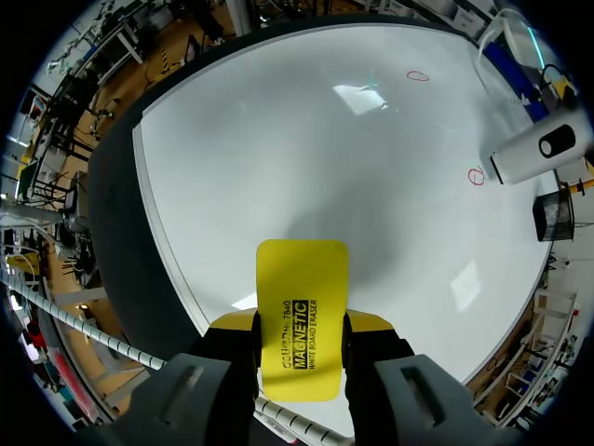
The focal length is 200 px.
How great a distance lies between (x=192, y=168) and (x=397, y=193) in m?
0.20

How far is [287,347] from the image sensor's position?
85 mm

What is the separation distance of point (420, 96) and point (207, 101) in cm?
26.2

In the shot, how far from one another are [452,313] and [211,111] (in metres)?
0.35

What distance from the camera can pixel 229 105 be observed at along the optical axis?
0.18 meters

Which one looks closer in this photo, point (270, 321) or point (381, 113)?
point (270, 321)

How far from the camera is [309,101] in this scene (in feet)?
0.57

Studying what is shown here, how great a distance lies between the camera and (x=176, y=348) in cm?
15.3

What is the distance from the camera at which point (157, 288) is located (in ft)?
0.53

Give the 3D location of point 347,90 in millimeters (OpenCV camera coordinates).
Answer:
(55, -146, 175)

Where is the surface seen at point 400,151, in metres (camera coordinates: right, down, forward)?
(0.102, -0.071, 0.165)

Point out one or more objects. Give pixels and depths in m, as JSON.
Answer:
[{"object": "yellow eraser", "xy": [302, 279], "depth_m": 0.091}]

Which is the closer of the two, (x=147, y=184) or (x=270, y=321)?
(x=270, y=321)

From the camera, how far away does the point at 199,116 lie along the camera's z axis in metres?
0.18

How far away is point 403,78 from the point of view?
177 millimetres

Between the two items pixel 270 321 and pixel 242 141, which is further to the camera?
pixel 242 141

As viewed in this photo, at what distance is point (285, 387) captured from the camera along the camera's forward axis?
8.0 cm

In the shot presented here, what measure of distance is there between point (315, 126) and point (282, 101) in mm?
48
